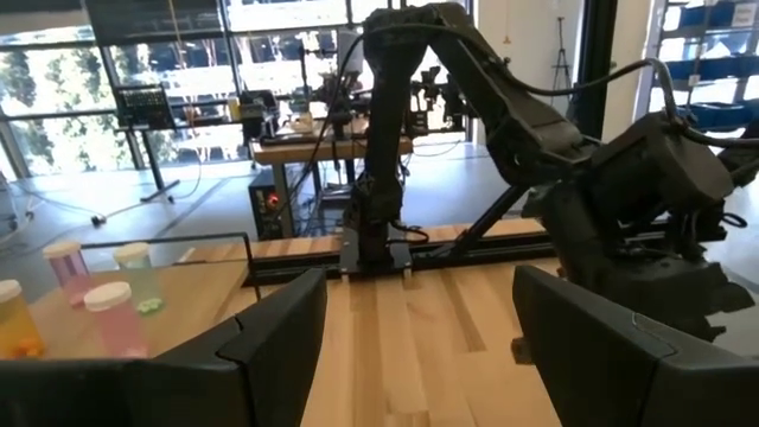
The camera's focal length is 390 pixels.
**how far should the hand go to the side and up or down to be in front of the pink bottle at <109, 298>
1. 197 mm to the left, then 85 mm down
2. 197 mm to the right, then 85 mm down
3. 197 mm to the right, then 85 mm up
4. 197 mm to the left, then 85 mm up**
1

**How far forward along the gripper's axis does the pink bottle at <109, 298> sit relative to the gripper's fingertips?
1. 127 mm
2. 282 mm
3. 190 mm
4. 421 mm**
1

